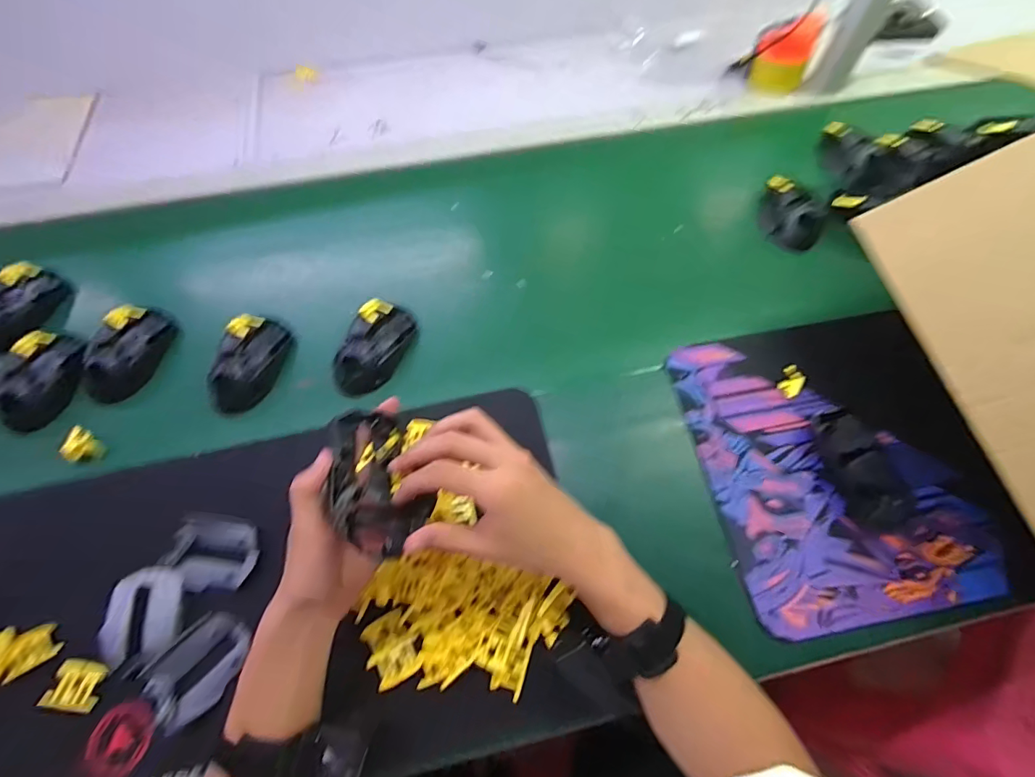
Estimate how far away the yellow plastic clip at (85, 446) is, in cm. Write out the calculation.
Edge pixels: (66, 435), (103, 456)
Physical size ~ 4.3 cm
Size in the image = sqrt((103 - 66)**2 + (456 - 435)**2) = 43 px
Focal length ~ 480 px
Depth = focal length * physical size / size in the image = 480 * 4.3 / 43 = 48.0 cm
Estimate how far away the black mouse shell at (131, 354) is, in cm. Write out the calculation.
Edge pixels: (152, 308), (96, 402)
Physical size ~ 12.3 cm
Size in the image = sqrt((152 - 96)**2 + (402 - 308)**2) = 109 px
Depth = focal length * physical size / size in the image = 480 * 12.3 / 109 = 54.2 cm
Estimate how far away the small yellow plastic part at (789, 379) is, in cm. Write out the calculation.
Edge pixels: (780, 392), (802, 371)
Physical size ~ 3.1 cm
Size in the image = sqrt((802 - 780)**2 + (392 - 371)**2) = 30 px
Depth = focal length * physical size / size in the image = 480 * 3.1 / 30 = 49.6 cm
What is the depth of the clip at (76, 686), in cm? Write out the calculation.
Edge pixels: (83, 658), (63, 712)
Physical size ~ 4.8 cm
Size in the image = sqrt((83 - 63)**2 + (712 - 658)**2) = 58 px
Depth = focal length * physical size / size in the image = 480 * 4.8 / 58 = 39.7 cm
